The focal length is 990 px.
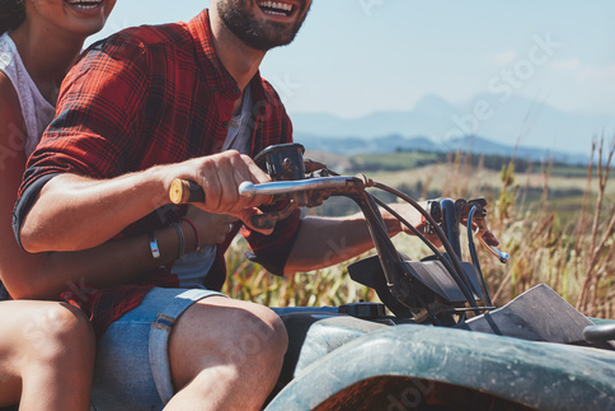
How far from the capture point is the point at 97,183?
7.50ft

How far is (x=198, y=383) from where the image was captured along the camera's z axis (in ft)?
7.08

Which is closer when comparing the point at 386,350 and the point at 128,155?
the point at 386,350

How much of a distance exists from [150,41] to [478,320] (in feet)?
4.12

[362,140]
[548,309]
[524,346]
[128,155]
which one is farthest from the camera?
[362,140]

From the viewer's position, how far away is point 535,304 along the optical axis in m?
2.19

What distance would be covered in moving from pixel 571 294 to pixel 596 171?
32.3 inches

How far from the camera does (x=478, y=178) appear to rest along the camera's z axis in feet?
20.2

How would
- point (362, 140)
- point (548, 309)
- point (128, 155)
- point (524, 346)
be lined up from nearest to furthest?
point (524, 346)
point (548, 309)
point (128, 155)
point (362, 140)

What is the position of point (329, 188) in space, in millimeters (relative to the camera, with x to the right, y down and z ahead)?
(46, -35, 2035)

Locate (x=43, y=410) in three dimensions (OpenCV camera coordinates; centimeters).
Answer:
(-58, 45, 225)

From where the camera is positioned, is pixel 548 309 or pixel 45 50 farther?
pixel 45 50

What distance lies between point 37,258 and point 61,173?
30 cm

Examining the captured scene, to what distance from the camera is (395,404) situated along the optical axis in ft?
6.83

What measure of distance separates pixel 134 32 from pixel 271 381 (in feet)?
3.70

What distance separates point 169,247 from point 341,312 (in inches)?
18.1

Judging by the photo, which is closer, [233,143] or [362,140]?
[233,143]

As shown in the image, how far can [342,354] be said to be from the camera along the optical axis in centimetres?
197

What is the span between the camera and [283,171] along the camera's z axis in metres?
2.16

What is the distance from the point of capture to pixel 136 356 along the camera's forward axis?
7.54 ft

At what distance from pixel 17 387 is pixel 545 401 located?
4.18 ft

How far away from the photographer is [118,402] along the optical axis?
2.33 metres

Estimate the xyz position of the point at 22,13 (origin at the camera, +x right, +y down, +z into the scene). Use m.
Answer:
(-0.95, -0.64, 3.29)
